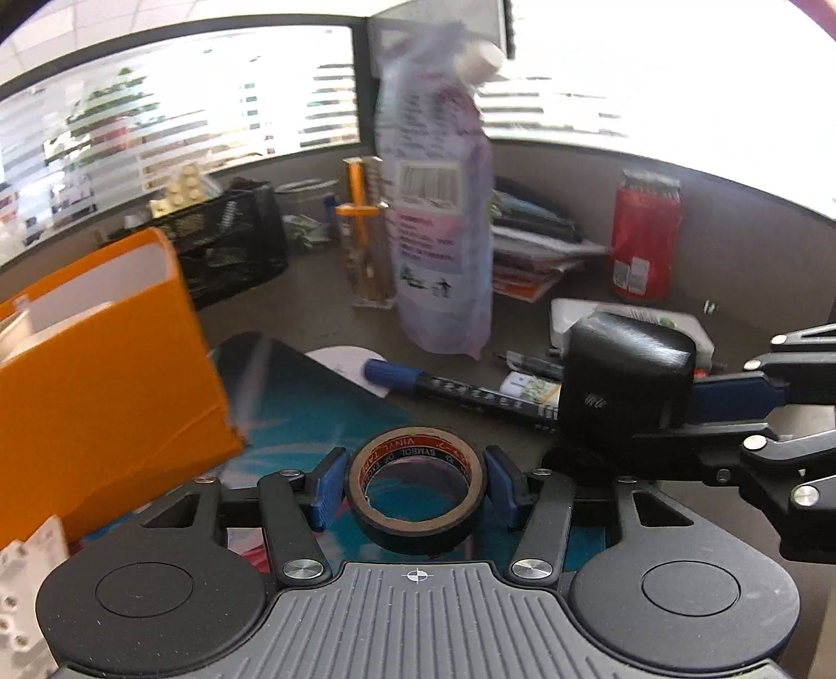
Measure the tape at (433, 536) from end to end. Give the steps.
Actual size ≈ 4.7 cm
Opposite edges: (345, 490), (485, 490)
Size in pixels = 485 - 345 = 140 px
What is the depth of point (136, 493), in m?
0.152
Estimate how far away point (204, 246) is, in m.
0.355
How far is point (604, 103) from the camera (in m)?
0.295
